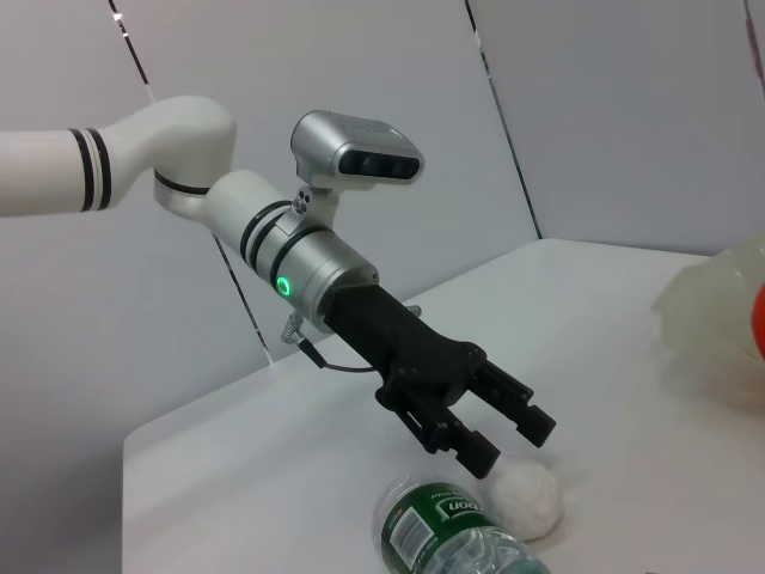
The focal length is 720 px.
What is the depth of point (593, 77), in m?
0.767
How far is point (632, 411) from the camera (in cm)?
50.0
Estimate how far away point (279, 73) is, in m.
0.856
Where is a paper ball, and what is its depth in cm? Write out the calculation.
Position in the image: (526, 498)
Endpoints: (492, 472), (557, 522)
Span in the image = sqrt((557 - 492)^2 + (522 - 472)^2) = 82 px
Actual span ≈ 4.5 cm
Depth = focal length * actual span / span in the image = 720 * 4.5 / 82 = 39.5 cm
